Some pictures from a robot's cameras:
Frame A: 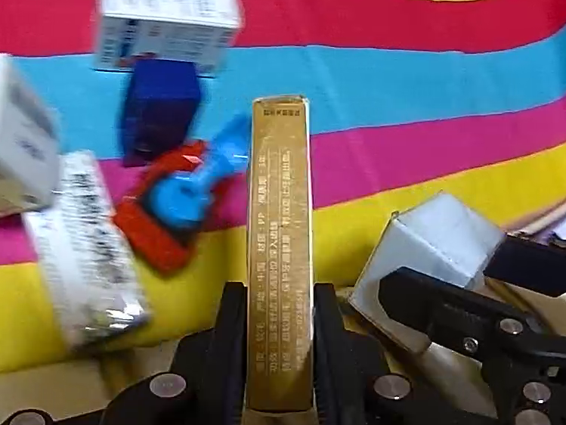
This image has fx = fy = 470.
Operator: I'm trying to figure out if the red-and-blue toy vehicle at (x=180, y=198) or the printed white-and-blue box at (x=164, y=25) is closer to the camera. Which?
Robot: The red-and-blue toy vehicle
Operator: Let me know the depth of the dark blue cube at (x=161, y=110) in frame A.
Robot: Approximately 0.173 meters
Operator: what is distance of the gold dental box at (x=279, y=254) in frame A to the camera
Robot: Approximately 0.103 meters
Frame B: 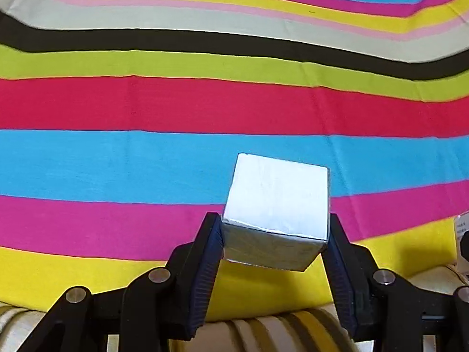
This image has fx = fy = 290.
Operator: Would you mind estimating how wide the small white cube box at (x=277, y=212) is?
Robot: Approximately 0.039 meters
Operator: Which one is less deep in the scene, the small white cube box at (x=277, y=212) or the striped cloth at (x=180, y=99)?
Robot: The small white cube box
